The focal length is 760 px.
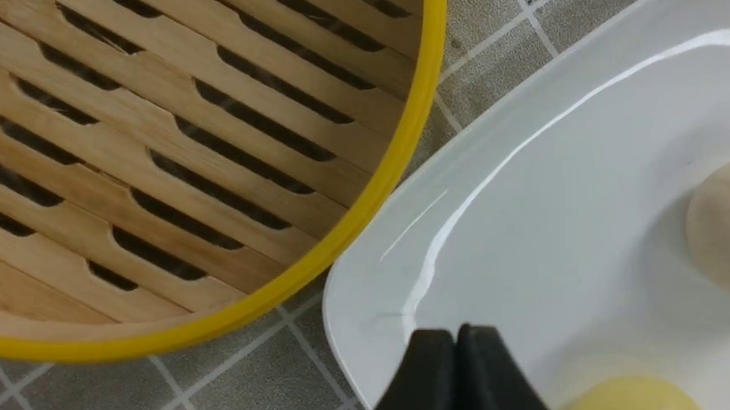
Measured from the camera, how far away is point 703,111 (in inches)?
11.12

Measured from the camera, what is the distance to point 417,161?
0.931 ft

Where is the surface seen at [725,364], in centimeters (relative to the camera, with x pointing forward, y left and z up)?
(28.8, -13.9, -6.2)

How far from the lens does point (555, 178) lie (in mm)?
283

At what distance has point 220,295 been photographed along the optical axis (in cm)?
25.7

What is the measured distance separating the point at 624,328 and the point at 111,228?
189 mm

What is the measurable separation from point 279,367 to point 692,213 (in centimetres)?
16.1

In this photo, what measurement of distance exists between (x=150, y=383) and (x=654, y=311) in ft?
0.626

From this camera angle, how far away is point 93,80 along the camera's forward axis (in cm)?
26.1

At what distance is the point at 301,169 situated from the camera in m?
0.258

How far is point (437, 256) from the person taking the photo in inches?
11.17

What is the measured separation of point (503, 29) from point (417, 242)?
87 mm

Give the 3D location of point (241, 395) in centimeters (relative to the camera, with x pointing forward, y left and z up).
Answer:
(28.9, 4.5, -7.1)

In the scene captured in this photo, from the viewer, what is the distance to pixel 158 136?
0.846 feet

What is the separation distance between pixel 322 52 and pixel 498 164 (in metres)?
0.077

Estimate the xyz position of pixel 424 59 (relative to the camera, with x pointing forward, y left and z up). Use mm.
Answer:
(226, -18, 44)

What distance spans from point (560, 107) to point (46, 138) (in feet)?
0.582

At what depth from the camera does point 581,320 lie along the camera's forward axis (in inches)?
11.28
